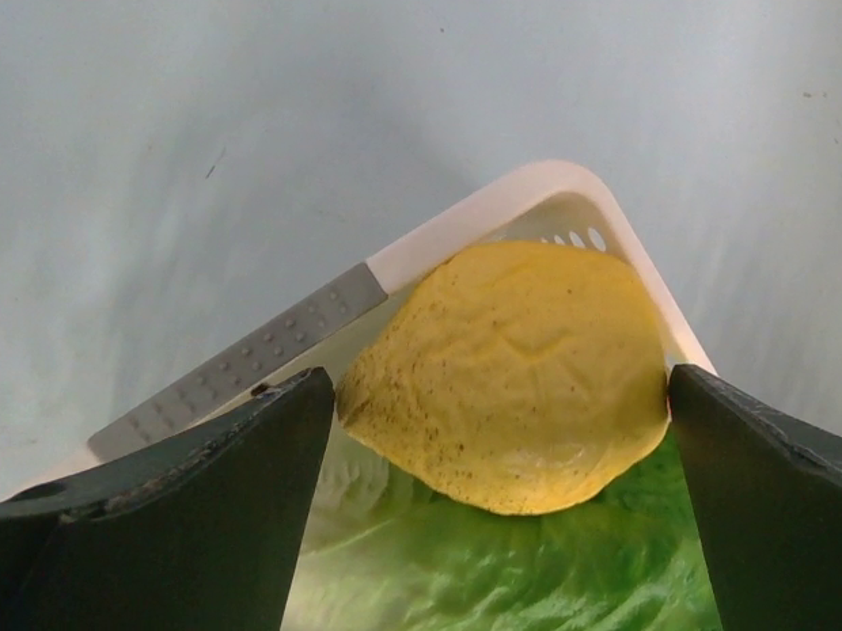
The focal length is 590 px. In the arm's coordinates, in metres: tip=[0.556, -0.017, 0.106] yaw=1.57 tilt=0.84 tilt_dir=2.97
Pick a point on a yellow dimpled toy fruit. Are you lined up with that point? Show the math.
Yellow dimpled toy fruit: pixel (509, 361)
Where the gripper would land if lowered straight down: (499, 380)
Gap right in the picture ~ -0.001 m
Gap up in the picture ~ 0.007 m
Picture right, in the arm's axes = (cos(yaw), sin(yaw)) = (cos(1.57), sin(1.57)) = (0.001, 1.000)
Picture up, in the arm's axes = (-sin(yaw), cos(yaw)) = (-1.000, 0.001)
Move = gap right * picture right + gap up * picture up = -0.001 * (0.001, 1.000) + 0.007 * (-1.000, 0.001) = (-0.007, -0.001) m
Target = tip + move = (0.556, -0.017) + (-0.007, -0.001) = (0.549, -0.018) m
Length of the move = sqrt((-0.007)**2 + (-0.001)**2) = 0.007 m
Lined up (within 0.02 m)? 0.007 < 0.02, so yes
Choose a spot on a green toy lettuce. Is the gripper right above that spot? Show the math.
Green toy lettuce: pixel (470, 577)
Where the gripper would land if lowered straight down: (499, 380)
Gap right in the picture ~ -0.008 m
Gap up in the picture ~ -0.050 m
Picture right, in the arm's axes = (cos(yaw), sin(yaw)) = (cos(1.57), sin(1.57)) = (0.001, 1.000)
Picture up, in the arm's axes = (-sin(yaw), cos(yaw)) = (-1.000, 0.001)
Move = gap right * picture right + gap up * picture up = -0.008 * (0.001, 1.000) + (-0.050) * (-1.000, 0.001) = (0.050, -0.008) m
Target = tip + move = (0.556, -0.017) + (0.050, -0.008) = (0.606, -0.025) m
Length of the move = sqrt(0.050**2 + (-0.008)**2) = 0.051 m
Lined up (within 0.02 m)? 0.051 >= 0.02, so no
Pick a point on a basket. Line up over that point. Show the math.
Basket: pixel (524, 197)
Where the gripper would land if lowered straight down: (499, 380)
Gap right in the picture ~ 0.008 m
Gap up in the picture ~ 0.047 m
Picture right, in the arm's axes = (cos(yaw), sin(yaw)) = (cos(1.57), sin(1.57)) = (0.001, 1.000)
Picture up, in the arm's axes = (-sin(yaw), cos(yaw)) = (-1.000, 0.001)
Move = gap right * picture right + gap up * picture up = 0.008 * (0.001, 1.000) + 0.047 * (-1.000, 0.001) = (-0.047, 0.008) m
Target = tip + move = (0.556, -0.017) + (-0.047, 0.008) = (0.509, -0.009) m
Length of the move = sqrt((-0.047)**2 + 0.008**2) = 0.048 m
Already lined up (within 0.02 m)? 0.048 >= 0.02, so no
